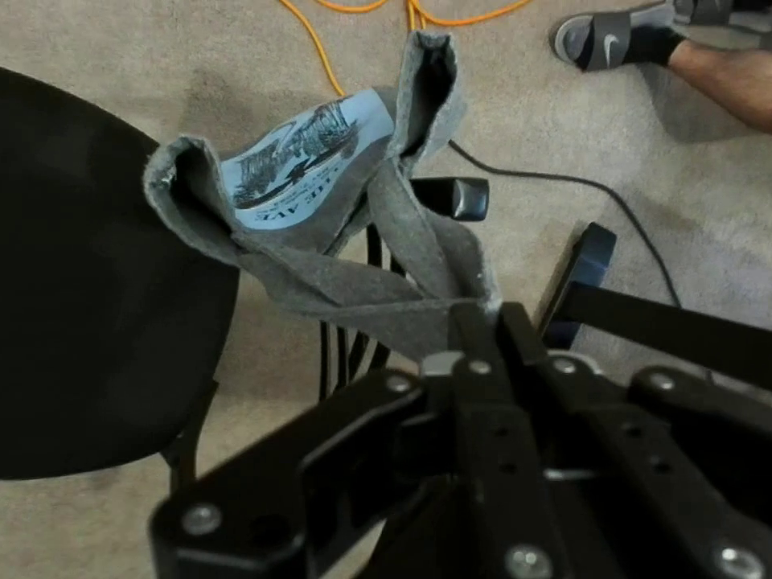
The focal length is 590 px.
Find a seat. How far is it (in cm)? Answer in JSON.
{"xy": [51, 310], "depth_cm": 66.1}
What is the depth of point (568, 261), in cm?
133.8
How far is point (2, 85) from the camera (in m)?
0.636
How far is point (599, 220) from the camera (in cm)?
138.8
